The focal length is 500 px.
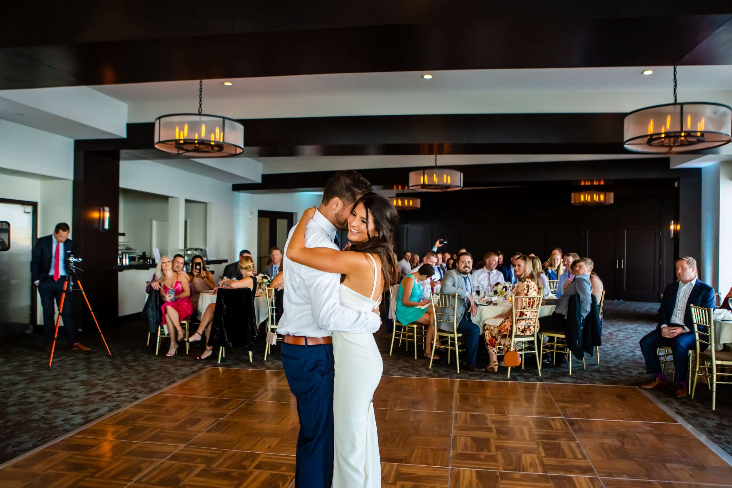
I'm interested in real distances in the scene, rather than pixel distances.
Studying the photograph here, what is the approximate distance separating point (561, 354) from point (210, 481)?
5298 mm

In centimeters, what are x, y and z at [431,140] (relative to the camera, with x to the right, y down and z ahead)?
(90, -143, 693)

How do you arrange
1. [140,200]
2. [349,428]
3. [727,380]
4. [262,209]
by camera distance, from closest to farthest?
[349,428] < [727,380] < [140,200] < [262,209]

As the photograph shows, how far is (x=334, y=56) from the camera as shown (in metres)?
3.98

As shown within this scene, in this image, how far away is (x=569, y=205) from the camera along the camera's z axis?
49.9 feet

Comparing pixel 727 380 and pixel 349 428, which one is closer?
pixel 349 428

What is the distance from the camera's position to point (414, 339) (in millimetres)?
6781

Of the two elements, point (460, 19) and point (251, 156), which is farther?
point (251, 156)

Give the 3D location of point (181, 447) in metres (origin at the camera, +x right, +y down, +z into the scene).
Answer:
(-1.26, 1.39, 3.43)

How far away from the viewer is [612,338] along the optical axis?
8078 mm

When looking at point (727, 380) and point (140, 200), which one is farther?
point (140, 200)

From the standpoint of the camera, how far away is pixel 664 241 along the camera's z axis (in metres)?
14.1

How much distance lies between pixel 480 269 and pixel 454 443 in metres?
4.67

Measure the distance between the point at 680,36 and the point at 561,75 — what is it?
2.46 m

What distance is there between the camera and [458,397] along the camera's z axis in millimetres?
4691

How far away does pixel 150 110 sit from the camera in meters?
7.38

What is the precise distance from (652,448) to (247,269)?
4805mm

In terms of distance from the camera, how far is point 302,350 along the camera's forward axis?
2.09 meters

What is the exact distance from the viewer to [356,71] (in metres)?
4.33

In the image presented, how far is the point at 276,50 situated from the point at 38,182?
5.97 m

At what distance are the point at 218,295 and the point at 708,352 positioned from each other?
5129mm

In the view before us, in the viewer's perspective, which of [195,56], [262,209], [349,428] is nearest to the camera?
[349,428]

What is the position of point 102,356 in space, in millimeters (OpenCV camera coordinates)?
(-3315, 1417, 6320)
